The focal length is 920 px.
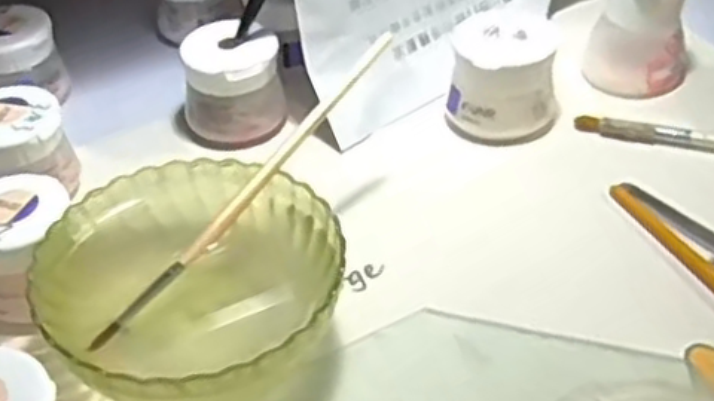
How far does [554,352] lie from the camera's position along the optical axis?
1.245 feet

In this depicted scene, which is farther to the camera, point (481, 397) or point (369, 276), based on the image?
point (369, 276)

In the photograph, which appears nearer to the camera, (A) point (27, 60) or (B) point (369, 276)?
(B) point (369, 276)

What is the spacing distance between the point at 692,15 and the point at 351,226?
0.421 meters

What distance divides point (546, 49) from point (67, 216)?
24.5 cm

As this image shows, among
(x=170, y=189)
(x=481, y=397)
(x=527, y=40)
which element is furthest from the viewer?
(x=527, y=40)

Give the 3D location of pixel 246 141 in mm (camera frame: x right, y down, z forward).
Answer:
(-60, -31, 492)

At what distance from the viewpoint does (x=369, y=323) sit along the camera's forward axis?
0.391 metres

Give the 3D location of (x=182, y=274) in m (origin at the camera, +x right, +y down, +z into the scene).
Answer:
(-0.074, 0.031, 0.383)

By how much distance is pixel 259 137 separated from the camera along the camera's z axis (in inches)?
19.46

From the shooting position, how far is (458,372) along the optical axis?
0.369 metres

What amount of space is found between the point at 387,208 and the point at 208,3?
0.195 metres

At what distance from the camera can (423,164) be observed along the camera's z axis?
0.477 meters

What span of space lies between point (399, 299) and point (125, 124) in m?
0.340

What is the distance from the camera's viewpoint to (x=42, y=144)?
0.435 metres

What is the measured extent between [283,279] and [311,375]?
43mm

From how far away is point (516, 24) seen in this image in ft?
1.579

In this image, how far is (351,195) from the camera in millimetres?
451

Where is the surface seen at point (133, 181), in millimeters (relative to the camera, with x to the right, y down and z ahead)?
(-99, -8, 399)

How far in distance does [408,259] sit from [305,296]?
2.42 inches

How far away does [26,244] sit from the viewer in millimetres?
366

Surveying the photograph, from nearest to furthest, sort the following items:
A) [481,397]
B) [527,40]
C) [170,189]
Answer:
[481,397] → [170,189] → [527,40]
